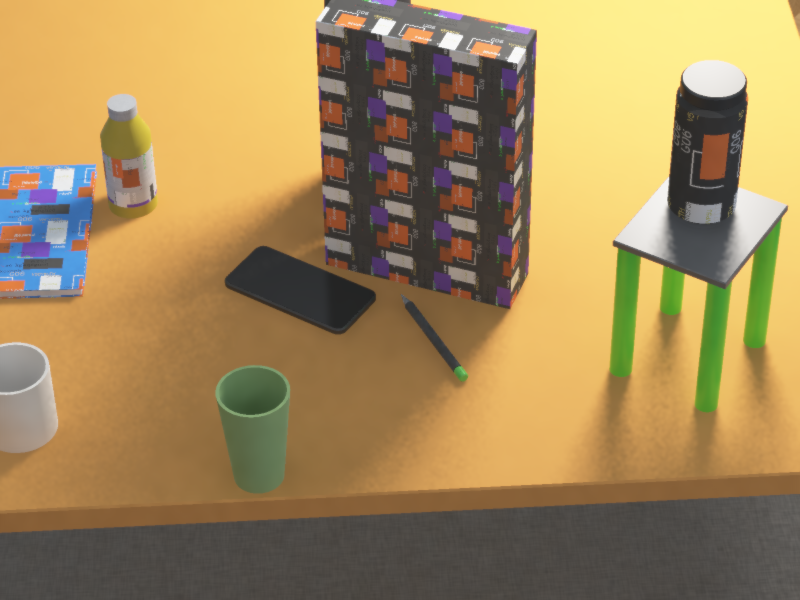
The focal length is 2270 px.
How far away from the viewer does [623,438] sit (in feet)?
7.076

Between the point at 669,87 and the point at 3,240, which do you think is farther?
the point at 669,87

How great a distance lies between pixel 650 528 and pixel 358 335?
1032 mm

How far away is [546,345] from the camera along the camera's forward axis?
2.254 meters

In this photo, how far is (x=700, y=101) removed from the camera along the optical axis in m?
2.032

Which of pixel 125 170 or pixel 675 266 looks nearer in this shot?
pixel 675 266

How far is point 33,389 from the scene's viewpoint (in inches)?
83.00

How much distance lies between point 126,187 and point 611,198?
51.5 cm

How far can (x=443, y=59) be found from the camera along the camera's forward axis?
2.119 m

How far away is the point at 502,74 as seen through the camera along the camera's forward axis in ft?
6.905

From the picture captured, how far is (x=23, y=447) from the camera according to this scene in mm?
2147

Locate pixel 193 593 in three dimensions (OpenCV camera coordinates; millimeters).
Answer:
(-282, 401, 3099)

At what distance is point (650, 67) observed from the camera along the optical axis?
260.0 centimetres

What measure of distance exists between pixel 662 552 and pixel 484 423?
1.038 m

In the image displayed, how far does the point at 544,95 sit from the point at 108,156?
0.515 metres

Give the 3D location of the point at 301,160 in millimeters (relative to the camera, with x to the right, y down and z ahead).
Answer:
(-108, -152, 2479)

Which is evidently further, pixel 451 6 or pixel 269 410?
pixel 451 6
